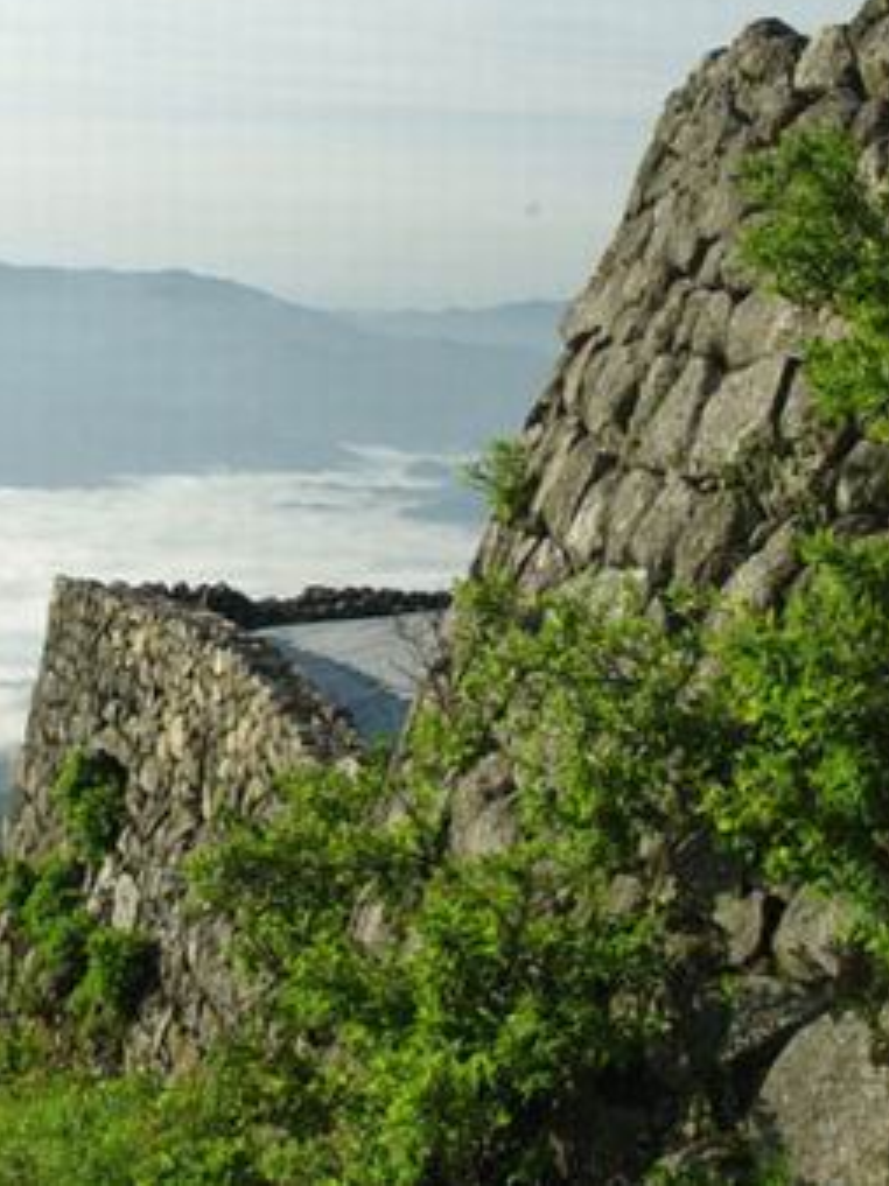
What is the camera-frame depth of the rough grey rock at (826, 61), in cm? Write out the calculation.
Edge pixels: (840, 26), (809, 95)
Physical size parallel to the image plane ≈ 39.0 cm
Size in the image = √((840 - 809)² + (95 - 26)²) = 76 px
Focal length ≈ 1770 px
Depth = focal length · physical size / size in the image = 1770 · 39.0 / 76 = 908.3 cm
